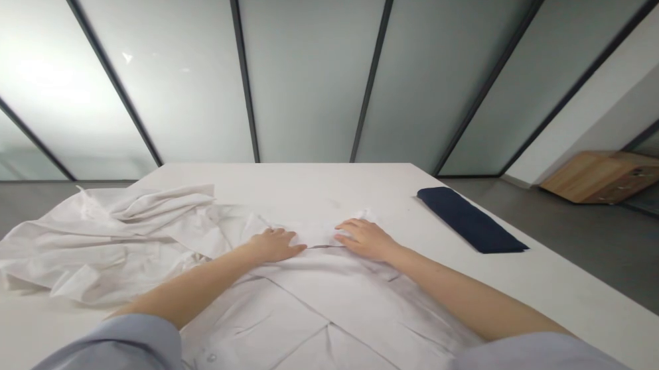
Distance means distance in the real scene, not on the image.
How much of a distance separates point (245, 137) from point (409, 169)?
5.104 ft

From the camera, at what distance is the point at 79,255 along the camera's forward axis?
12.00 inches

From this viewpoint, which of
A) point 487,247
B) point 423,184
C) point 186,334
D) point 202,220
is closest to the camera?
point 186,334

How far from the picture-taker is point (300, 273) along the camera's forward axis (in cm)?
37.8

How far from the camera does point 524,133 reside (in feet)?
8.574

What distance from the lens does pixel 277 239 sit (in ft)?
1.294

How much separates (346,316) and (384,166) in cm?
90.4

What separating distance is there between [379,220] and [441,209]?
0.766 feet

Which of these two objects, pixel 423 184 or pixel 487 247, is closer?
pixel 487 247

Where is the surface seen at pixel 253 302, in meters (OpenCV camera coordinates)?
(-0.129, 0.266, 0.308)

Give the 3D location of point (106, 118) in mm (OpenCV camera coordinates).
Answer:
(-1990, -802, 1696)

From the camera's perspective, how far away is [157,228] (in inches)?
15.08

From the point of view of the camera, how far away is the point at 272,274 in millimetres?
367

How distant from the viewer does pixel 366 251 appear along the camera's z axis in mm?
386

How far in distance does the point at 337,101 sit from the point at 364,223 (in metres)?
1.802

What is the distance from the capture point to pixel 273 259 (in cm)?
34.3

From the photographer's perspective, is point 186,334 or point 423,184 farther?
point 423,184

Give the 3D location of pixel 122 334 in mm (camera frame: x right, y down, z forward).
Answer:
(-222, 213, 168)

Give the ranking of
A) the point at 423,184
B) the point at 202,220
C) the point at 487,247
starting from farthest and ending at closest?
1. the point at 423,184
2. the point at 487,247
3. the point at 202,220

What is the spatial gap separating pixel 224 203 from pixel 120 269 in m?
0.333

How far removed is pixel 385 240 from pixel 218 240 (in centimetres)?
36.2

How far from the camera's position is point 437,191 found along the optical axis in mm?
757

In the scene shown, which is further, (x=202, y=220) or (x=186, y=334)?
(x=202, y=220)
